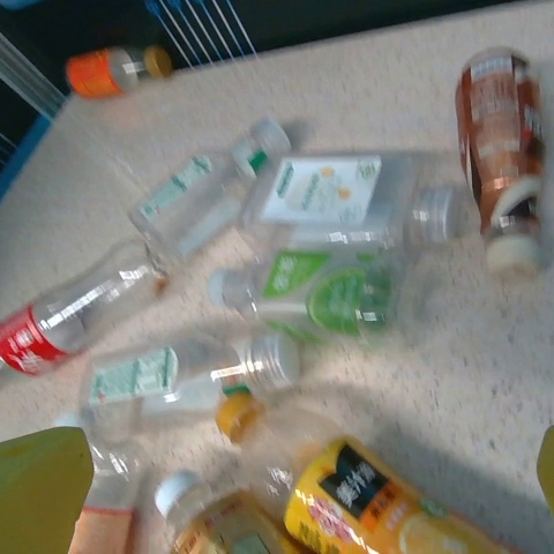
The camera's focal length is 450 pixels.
If the photo were rotated 90 degrees clockwise, which would be further right: the orange juice bottle seen at (319, 481) or the brown bottle seen at (498, 95)? Answer in JSON.
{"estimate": "the brown bottle"}

Which side of the orange juice bottle seen at (319, 481), right or left, should a spoon go if it must sit between the orange juice bottle seen at (319, 481) and the brown bottle seen at (498, 95) in the picture? Answer in JSON.
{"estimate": "right"}

In a left-right mirrored copy of the photo, which side of the orange juice bottle seen at (319, 481) is the brown bottle seen at (498, 95) on, left or right? Answer in JSON.
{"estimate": "left"}

